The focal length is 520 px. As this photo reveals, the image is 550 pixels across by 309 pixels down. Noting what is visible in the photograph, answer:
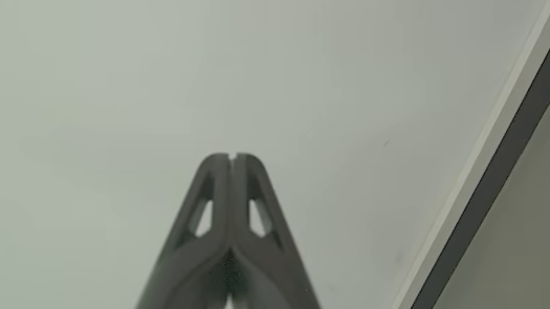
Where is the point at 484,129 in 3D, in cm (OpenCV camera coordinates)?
(27.6, -3.4, 69.9)

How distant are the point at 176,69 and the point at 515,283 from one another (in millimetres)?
532

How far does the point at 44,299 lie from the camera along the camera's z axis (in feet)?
2.518

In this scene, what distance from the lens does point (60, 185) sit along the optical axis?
2.154 ft

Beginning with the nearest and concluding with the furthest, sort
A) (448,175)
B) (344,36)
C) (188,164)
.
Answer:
(344,36), (188,164), (448,175)

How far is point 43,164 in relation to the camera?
636 millimetres

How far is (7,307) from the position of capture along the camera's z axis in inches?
30.21

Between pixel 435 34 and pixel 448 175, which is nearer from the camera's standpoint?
pixel 435 34

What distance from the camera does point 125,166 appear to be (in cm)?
65.3

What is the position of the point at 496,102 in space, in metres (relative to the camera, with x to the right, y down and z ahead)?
(0.283, -0.068, 0.678)

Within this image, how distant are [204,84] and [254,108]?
7.0 cm

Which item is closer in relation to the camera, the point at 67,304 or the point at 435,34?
the point at 435,34

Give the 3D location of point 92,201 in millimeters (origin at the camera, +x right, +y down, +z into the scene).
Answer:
(-247, 63, 677)

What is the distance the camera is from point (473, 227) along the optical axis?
79.5cm

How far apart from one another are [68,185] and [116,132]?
10.7 cm

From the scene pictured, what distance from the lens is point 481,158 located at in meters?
0.716

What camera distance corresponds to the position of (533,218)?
2.283ft

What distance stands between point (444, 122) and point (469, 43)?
0.360 feet

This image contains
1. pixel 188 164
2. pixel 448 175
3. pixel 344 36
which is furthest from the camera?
pixel 448 175

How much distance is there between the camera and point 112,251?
0.732 m

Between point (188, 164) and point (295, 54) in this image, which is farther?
point (188, 164)

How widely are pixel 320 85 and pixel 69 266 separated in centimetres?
44.9

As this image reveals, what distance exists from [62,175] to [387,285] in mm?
532
